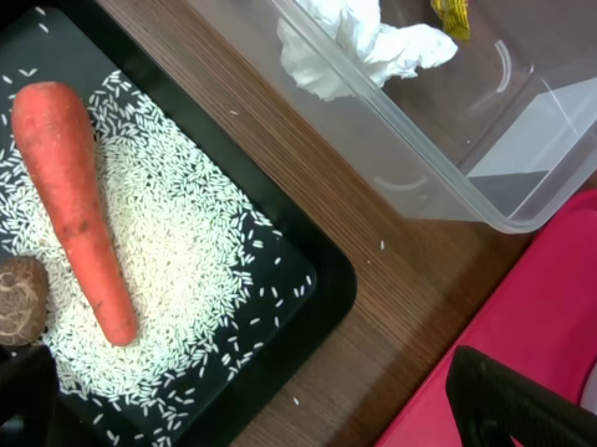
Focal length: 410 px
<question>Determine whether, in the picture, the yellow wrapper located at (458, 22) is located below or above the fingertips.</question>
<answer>Above.</answer>
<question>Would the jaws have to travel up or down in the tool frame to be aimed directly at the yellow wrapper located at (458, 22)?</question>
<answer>Up.</answer>
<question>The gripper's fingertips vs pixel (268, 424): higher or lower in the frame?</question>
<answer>Higher.</answer>
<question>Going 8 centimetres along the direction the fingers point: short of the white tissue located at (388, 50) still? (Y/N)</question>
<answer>Y.</answer>
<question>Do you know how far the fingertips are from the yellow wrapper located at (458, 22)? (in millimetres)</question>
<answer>About 263 millimetres.</answer>
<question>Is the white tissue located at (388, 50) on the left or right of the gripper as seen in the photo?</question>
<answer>Right.</answer>
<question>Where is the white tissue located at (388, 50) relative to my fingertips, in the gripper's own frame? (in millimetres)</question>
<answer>79 millimetres to the right, 61 millimetres up, 188 millimetres forward.</answer>
